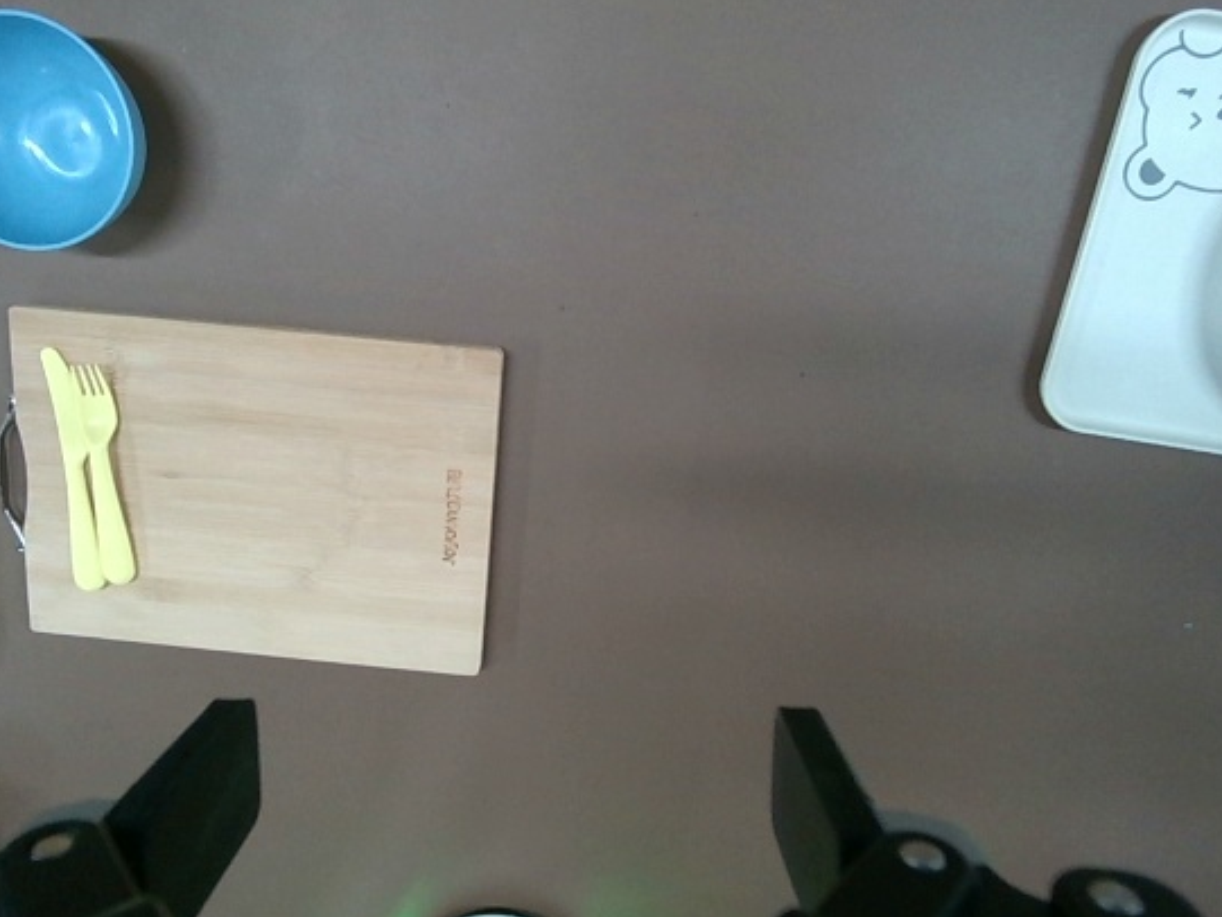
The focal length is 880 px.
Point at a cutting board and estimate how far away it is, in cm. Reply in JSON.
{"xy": [306, 473], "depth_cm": 60.0}
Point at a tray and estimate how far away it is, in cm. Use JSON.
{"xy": [1155, 360], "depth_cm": 57.9}
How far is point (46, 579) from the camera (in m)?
0.624
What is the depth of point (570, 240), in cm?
57.3
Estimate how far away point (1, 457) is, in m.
0.610
